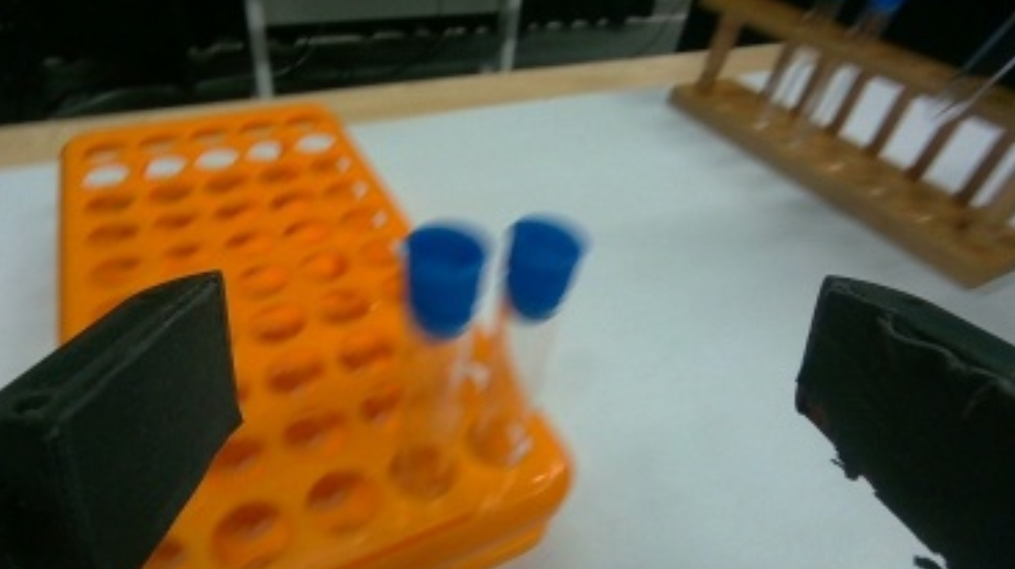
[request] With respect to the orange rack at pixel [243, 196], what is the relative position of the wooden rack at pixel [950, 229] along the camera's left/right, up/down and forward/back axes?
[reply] right by 36.9 centimeters, down by 0.7 centimeters and forward by 8.9 centimeters
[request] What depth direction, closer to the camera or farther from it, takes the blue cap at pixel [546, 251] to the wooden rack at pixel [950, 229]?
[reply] farther
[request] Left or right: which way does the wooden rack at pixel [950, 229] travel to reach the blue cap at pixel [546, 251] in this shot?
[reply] left
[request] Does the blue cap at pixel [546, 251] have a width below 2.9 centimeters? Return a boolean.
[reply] true
